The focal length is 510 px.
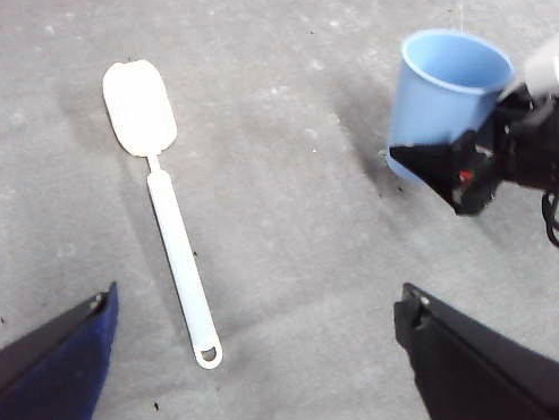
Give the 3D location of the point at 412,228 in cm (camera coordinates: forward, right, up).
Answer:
(48.6, 12.3, -1.7)

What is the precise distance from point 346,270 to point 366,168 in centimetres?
12.4

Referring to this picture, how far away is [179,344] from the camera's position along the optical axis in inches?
14.72

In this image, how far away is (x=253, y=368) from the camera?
0.377 meters

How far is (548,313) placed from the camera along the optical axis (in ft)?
1.528

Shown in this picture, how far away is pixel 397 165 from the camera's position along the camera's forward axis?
17.23 inches

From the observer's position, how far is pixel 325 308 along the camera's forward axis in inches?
16.46

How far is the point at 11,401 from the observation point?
0.083m

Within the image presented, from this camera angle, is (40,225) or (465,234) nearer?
(40,225)

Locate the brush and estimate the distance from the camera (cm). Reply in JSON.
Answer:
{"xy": [171, 243], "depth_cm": 40.1}

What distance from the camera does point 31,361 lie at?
0.090 meters

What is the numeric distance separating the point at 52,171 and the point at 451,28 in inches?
21.46

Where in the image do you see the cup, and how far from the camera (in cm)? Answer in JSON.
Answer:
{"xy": [449, 72], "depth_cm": 42.5}

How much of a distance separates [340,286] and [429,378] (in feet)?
1.043

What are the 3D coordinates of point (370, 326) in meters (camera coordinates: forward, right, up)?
(0.418, 0.072, -0.093)

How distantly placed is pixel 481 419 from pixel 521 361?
1.3 cm

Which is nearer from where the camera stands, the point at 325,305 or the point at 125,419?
the point at 125,419

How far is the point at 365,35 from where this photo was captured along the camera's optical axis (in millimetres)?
653

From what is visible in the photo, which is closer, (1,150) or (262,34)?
(1,150)
